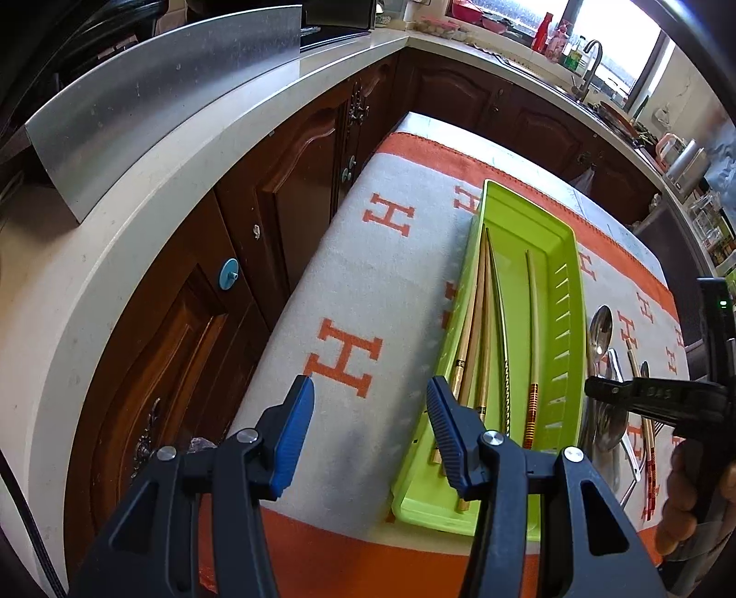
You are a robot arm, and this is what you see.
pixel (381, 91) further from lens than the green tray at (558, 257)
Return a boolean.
true
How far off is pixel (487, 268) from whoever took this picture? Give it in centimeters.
24.4 cm
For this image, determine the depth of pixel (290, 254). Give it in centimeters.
46.8 cm
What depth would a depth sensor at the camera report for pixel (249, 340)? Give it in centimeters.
41.1 cm
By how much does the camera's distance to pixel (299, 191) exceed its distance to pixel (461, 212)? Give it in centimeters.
12.3 cm
